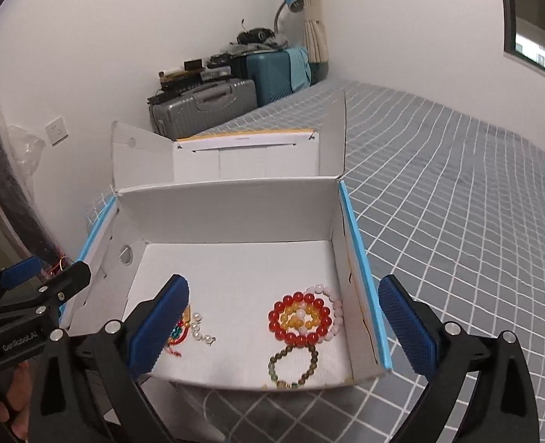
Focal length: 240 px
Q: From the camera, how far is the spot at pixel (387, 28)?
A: About 762 millimetres.
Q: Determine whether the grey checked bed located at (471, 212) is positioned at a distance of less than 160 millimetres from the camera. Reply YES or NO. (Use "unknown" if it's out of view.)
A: NO
